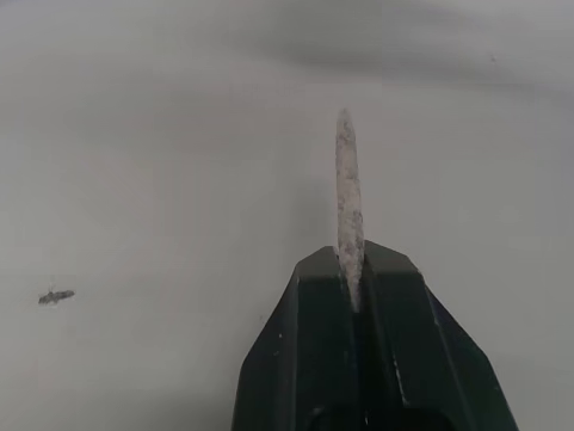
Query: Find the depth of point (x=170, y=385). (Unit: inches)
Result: 4.0 inches
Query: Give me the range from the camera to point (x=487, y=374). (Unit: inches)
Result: 2.4 inches
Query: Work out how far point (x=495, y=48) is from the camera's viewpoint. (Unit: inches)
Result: 7.0 inches
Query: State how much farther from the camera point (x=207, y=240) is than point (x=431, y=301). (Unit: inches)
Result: 2.1 inches
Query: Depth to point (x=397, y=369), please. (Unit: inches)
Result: 2.3 inches
